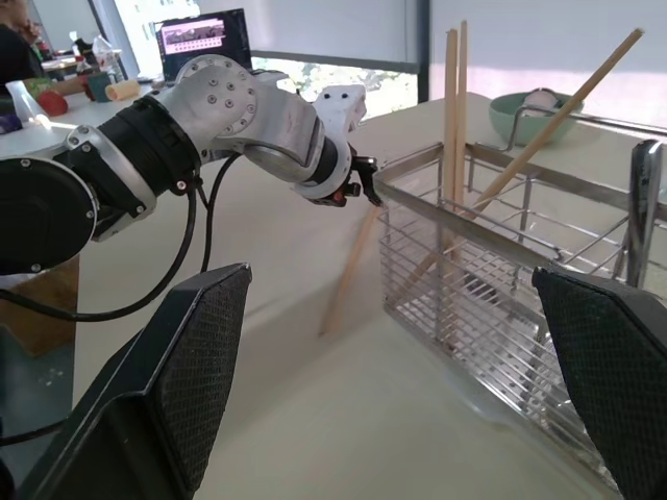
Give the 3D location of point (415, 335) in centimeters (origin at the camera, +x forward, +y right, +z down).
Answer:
(34.3, 7.2, 7.2)

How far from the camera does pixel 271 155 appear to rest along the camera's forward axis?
300mm

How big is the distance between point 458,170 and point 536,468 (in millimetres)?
206

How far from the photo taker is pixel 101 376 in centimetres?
6.0

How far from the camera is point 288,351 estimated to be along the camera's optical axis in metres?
0.35

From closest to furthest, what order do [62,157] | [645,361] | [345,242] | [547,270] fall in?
[645,361]
[547,270]
[62,157]
[345,242]

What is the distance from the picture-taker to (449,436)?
0.878 feet

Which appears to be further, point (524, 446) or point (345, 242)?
point (345, 242)

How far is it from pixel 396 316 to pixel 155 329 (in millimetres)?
312

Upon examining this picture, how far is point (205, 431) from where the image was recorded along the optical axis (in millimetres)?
72

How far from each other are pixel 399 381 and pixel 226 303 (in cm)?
25.0

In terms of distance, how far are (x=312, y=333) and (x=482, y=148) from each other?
0.667ft

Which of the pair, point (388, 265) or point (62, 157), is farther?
point (388, 265)

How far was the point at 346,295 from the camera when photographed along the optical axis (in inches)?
15.62

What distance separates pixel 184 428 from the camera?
65 millimetres

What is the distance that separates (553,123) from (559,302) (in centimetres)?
19.9

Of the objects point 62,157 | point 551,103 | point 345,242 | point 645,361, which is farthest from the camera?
point 551,103

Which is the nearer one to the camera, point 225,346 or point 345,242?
point 225,346

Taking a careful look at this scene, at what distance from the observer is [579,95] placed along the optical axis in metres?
0.25

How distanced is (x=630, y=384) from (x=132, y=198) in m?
0.26

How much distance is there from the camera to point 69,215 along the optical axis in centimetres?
22.3

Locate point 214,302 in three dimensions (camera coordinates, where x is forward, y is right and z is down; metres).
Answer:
(0.080, -0.022, 0.010)

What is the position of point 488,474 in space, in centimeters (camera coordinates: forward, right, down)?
(24.5, 9.5, 13.6)
